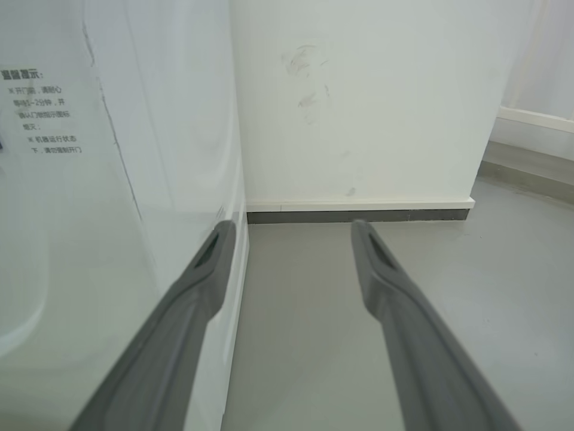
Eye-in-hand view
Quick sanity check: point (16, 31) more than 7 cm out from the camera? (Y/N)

Y

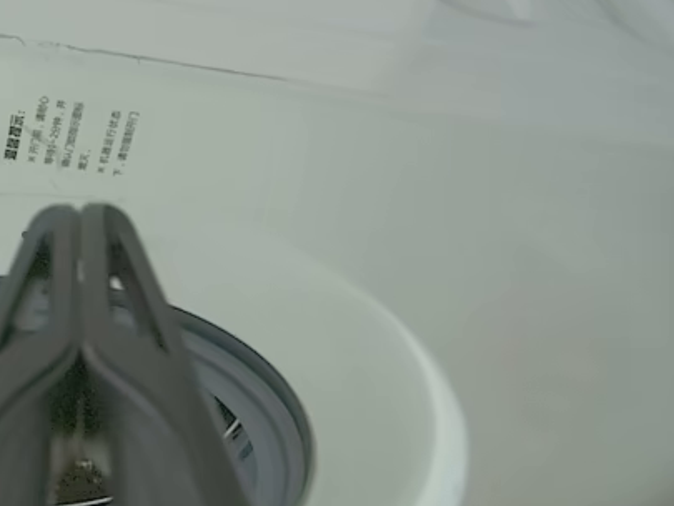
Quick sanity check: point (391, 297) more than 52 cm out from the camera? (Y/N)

N

